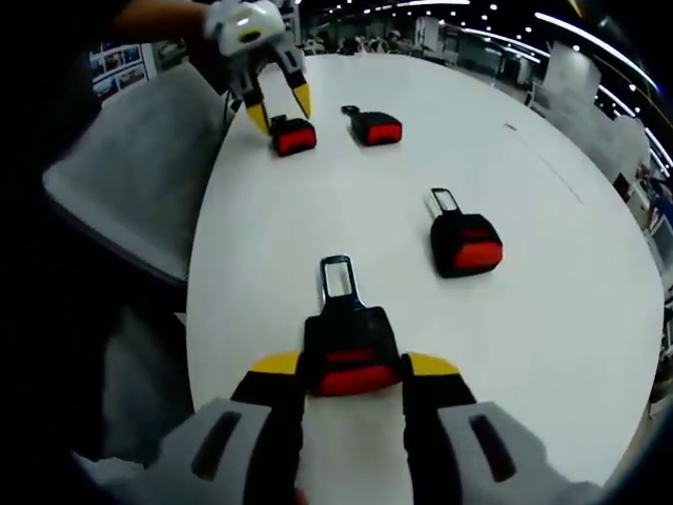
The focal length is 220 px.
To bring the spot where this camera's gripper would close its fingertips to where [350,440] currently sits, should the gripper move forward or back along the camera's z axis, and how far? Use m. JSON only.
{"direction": "back", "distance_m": 0.029}

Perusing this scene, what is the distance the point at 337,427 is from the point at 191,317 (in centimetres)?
13.0

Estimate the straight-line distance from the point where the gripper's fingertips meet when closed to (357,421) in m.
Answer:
0.040

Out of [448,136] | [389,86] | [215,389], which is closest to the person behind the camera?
[215,389]

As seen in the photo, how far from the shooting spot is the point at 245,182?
0.222 metres

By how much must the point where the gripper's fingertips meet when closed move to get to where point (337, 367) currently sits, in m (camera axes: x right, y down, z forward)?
(-0.008, -0.006, -0.023)

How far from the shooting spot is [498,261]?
0.465ft

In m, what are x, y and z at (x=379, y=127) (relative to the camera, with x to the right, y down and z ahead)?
(0.042, -0.155, 0.231)

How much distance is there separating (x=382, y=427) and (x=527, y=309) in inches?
5.66

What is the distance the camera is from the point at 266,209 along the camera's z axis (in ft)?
0.641

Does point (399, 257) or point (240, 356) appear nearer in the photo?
point (240, 356)

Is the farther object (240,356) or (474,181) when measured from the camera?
(474,181)

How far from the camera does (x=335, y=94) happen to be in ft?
1.312

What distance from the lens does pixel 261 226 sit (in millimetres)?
184

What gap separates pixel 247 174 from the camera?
9.07 inches

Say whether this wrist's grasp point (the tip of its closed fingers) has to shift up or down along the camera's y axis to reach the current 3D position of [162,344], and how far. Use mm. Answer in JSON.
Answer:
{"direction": "down", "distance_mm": 21}

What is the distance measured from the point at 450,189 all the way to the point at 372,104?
269 millimetres

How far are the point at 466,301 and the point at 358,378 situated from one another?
0.313 feet

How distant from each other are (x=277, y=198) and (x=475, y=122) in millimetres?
416

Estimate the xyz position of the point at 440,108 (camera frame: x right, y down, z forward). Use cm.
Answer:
(20.0, -31.0, 35.6)

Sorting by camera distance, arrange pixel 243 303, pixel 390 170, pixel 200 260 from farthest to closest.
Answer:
1. pixel 390 170
2. pixel 200 260
3. pixel 243 303

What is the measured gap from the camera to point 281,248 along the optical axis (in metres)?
0.170

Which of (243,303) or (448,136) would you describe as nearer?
(243,303)

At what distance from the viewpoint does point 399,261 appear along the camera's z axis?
6.35 inches

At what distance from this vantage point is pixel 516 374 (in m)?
0.108

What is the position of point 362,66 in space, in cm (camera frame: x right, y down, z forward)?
(7.5, -79.4, 67.0)

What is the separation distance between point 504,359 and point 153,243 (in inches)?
11.48
